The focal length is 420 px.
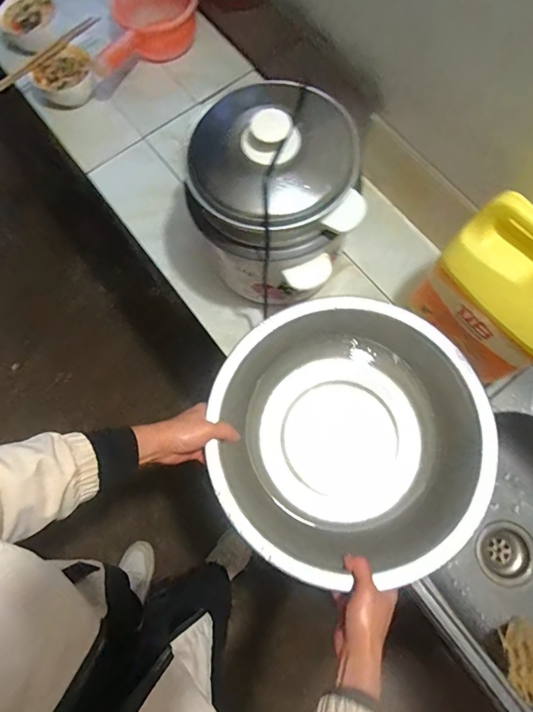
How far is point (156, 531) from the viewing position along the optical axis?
125.8 centimetres

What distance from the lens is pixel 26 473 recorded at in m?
0.40

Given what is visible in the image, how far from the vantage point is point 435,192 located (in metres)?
0.74

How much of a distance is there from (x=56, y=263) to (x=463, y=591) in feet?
5.05

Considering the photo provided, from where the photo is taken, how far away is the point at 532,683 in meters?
0.57

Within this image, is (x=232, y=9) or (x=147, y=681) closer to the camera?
(x=147, y=681)

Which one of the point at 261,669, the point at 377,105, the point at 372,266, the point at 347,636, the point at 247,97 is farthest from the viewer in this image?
the point at 261,669

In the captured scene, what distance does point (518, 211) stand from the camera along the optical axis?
482 mm

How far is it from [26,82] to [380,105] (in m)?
0.69

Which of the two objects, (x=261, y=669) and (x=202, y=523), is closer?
(x=261, y=669)

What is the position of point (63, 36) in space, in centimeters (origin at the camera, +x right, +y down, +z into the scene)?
(-41.2, -64.9, 84.6)

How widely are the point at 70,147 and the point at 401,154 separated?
2.097 feet

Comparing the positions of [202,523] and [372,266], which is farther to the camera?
[202,523]

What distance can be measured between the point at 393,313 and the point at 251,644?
91.9 cm

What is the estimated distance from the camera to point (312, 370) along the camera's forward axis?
2.229 feet

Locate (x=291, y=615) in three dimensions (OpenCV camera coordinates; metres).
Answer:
(0.064, 0.651, 1.049)

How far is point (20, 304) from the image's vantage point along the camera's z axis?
149.2 centimetres

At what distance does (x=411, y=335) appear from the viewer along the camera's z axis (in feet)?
2.07

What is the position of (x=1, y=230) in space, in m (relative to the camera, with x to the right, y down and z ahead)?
(-0.919, -0.435, 1.447)

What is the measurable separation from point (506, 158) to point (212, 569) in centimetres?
120.3

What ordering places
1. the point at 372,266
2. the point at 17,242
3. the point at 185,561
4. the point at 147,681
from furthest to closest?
the point at 17,242
the point at 185,561
the point at 372,266
the point at 147,681

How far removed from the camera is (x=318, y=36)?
0.96 meters

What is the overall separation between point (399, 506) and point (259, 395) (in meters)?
0.27
